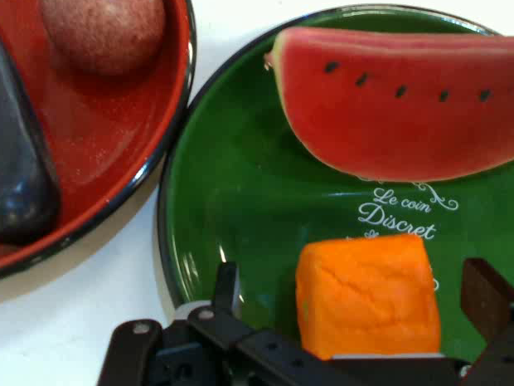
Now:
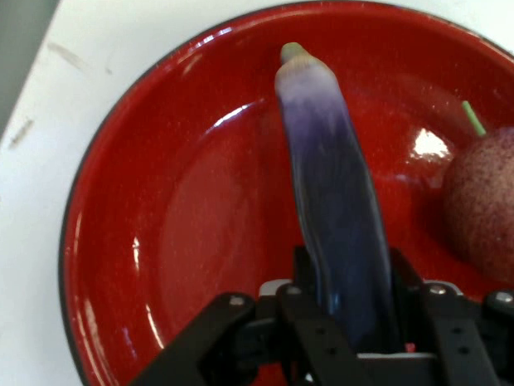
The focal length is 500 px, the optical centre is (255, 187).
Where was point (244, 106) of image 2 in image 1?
out of view
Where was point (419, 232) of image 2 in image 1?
[52, 57]
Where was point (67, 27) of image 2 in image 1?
out of view
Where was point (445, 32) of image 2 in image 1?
out of view
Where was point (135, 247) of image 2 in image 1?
out of view
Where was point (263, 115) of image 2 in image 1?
out of view
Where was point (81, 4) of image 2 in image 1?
out of view
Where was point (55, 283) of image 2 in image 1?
out of view
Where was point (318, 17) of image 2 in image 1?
out of view
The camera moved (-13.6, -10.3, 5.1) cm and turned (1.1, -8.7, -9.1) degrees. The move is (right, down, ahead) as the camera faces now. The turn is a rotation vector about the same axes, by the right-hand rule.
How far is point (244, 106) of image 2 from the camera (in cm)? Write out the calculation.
Match in image 1: out of view, so can't triangulate
Depth by eye ≈ 27.5 cm
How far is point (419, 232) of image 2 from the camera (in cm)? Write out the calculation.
Match in image 1: (52, 57)
Lens distortion: small
Without the rotation = (52, 57) rotated by (-1.1, 8.7, 9.1) degrees = (157, 50)
Shift in x = 157 - 419 = -262 px
Pixels from centre = 157 - 255 = -98 px
Depth = (focal length * move right - pixels from centre * move ahead) / shift = (500 * (-13.6) - (-98) * 5.1) / (-262) = (-6800 - (-499.8)) / (-262) = -6300.2 / (-262) = 24.0 cm
